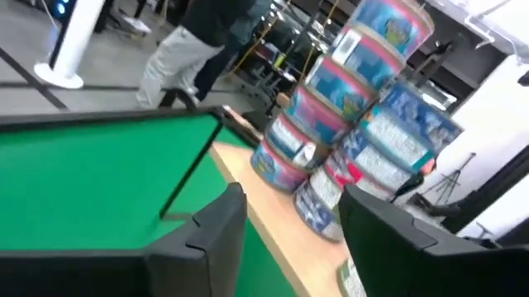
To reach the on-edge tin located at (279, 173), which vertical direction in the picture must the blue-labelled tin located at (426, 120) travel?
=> down
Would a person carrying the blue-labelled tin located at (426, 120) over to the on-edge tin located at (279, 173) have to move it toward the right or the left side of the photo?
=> left
